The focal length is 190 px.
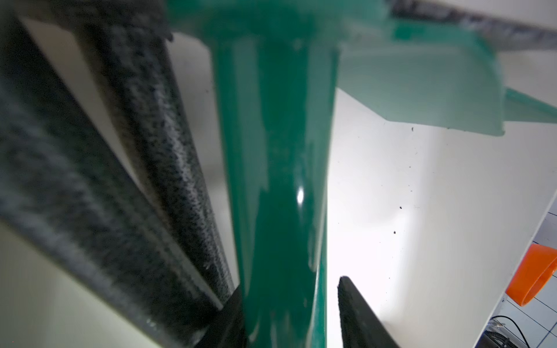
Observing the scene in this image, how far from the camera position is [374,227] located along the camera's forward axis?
0.562ft

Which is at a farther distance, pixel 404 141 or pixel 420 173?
pixel 420 173

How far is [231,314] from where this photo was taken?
0.227ft

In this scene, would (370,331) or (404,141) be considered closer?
(370,331)

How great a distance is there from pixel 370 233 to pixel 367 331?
0.121 meters

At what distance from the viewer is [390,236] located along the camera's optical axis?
186mm

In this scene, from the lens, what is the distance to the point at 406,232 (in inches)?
7.66

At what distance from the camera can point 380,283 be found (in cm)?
21.4

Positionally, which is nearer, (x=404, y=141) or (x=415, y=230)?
(x=404, y=141)

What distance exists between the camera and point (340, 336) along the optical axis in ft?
0.728

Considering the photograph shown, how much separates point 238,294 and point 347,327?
0.046 m

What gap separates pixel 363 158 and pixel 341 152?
0.020m

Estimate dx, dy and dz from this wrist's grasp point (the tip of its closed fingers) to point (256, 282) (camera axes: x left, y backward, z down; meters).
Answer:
(0.009, 0.034, -0.019)

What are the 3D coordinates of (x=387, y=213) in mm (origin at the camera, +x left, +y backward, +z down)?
(-87, -170, 32)

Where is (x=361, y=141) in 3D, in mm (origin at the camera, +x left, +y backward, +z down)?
(-49, -129, -20)

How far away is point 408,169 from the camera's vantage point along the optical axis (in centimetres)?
15.8

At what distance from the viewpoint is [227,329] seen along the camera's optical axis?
6.3 centimetres

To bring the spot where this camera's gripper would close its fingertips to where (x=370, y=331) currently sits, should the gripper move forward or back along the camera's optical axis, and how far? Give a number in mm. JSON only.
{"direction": "back", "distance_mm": 33}

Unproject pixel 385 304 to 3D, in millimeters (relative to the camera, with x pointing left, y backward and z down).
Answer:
(-118, -234, 145)

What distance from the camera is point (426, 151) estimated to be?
0.156 m

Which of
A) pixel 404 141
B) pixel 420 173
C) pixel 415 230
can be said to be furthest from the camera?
pixel 415 230

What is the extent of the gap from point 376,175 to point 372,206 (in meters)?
0.026

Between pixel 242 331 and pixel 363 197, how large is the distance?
0.116 meters

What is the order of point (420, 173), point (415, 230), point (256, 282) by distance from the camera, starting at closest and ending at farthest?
1. point (256, 282)
2. point (420, 173)
3. point (415, 230)

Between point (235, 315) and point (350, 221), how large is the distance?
112 millimetres

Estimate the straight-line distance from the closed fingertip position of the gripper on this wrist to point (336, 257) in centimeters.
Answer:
8.5
